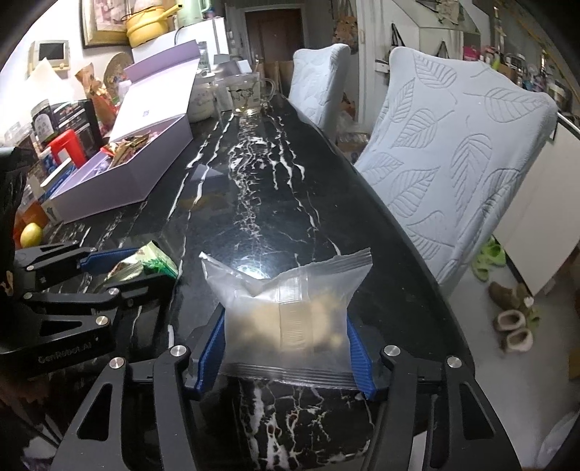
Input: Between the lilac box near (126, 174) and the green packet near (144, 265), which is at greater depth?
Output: the lilac box
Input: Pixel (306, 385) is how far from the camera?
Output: 9.9 cm
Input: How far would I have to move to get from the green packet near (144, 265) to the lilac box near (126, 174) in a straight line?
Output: 15.4 cm
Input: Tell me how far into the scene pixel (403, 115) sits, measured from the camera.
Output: 39.3 cm
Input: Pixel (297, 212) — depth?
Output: 19.3 cm
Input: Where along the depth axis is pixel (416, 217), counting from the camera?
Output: 37.6 cm
